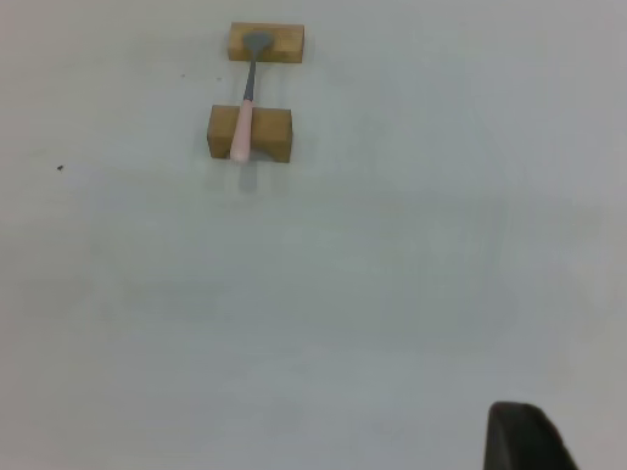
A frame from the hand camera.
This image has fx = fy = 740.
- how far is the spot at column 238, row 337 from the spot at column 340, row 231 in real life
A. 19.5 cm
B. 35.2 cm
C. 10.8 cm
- C
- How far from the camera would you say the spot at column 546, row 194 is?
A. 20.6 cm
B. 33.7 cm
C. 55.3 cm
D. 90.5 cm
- C
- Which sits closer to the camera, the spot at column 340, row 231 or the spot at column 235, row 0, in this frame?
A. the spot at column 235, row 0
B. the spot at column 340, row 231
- B
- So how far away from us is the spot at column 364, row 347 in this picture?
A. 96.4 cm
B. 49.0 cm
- B
